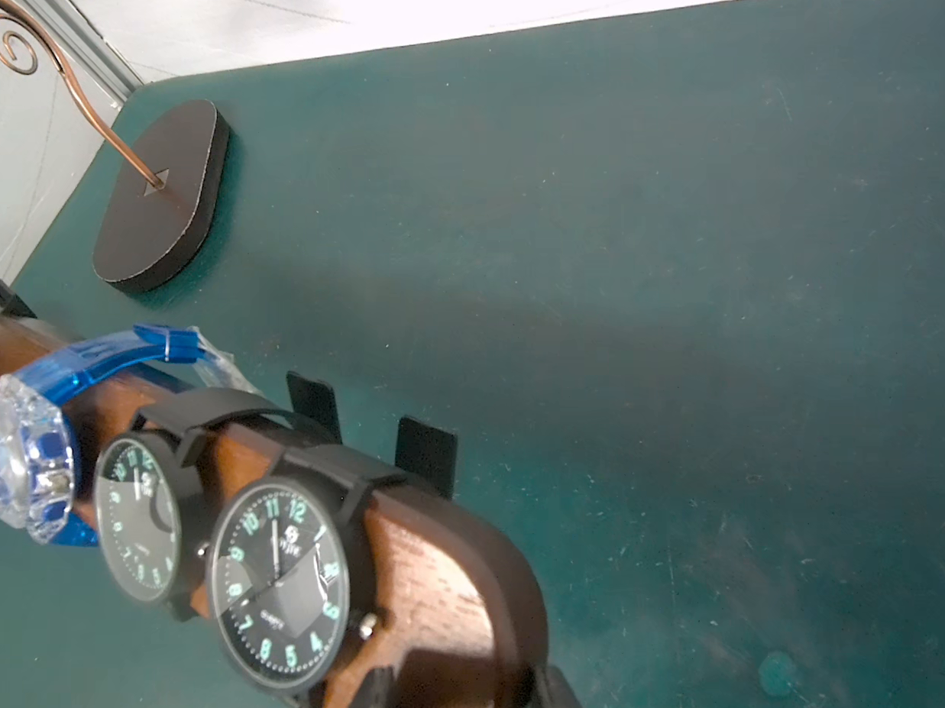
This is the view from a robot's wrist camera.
Question: Which half of the picture (left or right) would you mask so that the watch near 33,467 stays visible?
Answer: right

Question: After mirroring the image top-to-bottom, on which side of the gripper, right or left, would the watch near 33,467 sit?
Answer: left

